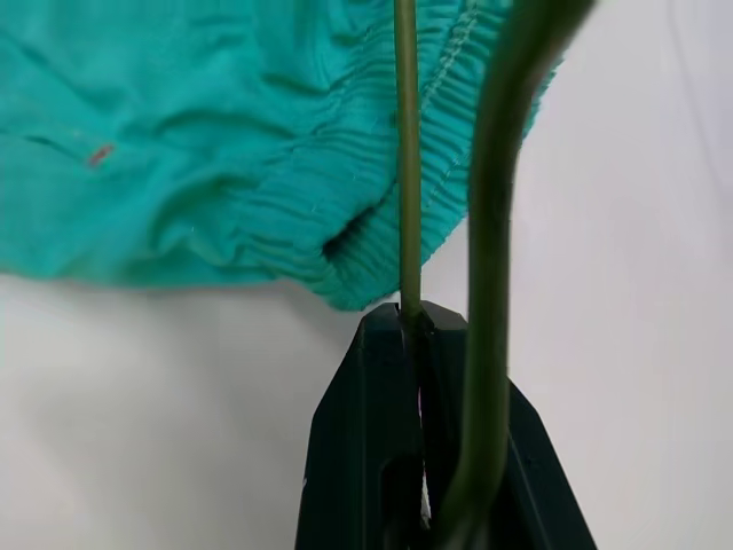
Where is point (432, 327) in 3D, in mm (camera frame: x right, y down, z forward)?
(12, 8, 77)

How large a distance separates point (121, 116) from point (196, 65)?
0.077 ft

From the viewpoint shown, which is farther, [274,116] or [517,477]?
[274,116]

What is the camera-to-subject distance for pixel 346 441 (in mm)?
61

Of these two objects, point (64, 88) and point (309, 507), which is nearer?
point (309, 507)

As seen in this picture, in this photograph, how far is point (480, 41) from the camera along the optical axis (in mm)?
103

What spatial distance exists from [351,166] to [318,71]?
34mm

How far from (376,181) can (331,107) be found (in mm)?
28

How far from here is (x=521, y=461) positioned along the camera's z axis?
2.40 inches

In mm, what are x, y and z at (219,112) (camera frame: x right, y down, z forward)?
(-38, -43, 116)

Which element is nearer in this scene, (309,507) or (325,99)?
(309,507)

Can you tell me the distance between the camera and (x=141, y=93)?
11.4 centimetres

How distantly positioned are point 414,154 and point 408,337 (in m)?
0.038

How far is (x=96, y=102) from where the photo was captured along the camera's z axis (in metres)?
0.113

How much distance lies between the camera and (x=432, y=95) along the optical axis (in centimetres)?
10.4

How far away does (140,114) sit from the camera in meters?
0.113

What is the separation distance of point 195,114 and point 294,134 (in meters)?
0.027

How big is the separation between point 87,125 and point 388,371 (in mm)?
101

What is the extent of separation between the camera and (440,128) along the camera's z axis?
0.105 metres

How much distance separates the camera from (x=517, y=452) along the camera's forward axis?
2.44 inches

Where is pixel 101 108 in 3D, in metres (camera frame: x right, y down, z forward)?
(-0.067, -0.043, 0.113)
